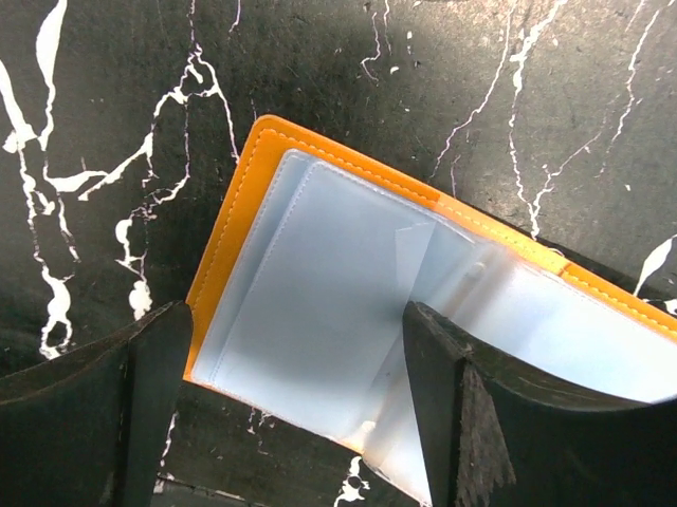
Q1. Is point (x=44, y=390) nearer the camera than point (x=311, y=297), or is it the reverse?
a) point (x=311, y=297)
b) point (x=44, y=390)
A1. b) point (x=44, y=390)

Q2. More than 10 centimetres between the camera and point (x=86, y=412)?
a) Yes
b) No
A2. b) No

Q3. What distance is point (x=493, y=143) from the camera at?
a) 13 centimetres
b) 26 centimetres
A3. a) 13 centimetres

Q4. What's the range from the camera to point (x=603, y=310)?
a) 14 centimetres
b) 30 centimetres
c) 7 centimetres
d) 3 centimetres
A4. a) 14 centimetres

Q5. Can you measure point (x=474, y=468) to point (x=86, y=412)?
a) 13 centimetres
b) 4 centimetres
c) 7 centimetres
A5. c) 7 centimetres

